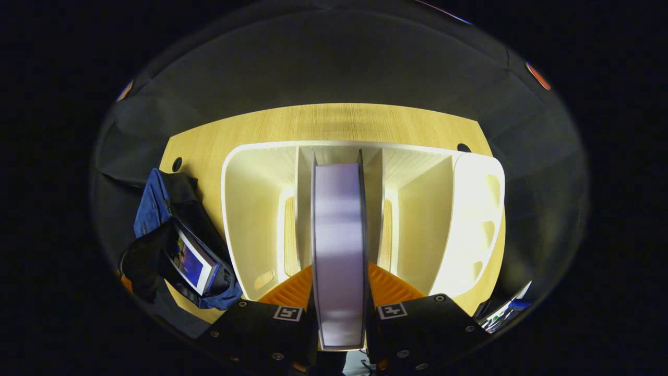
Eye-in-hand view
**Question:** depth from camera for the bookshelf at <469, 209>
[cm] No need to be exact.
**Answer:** 14 centimetres.

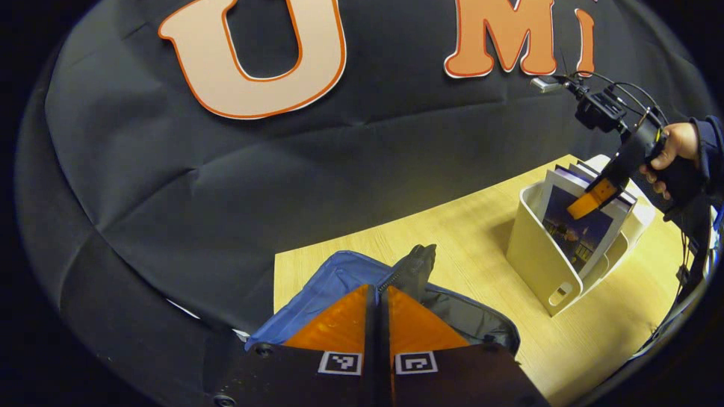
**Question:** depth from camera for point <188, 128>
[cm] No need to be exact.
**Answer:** 34 centimetres.

